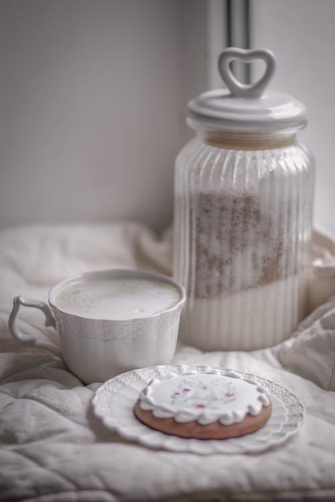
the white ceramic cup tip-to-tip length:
13 centimeters
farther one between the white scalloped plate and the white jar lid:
the white jar lid
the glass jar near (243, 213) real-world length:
24 centimeters
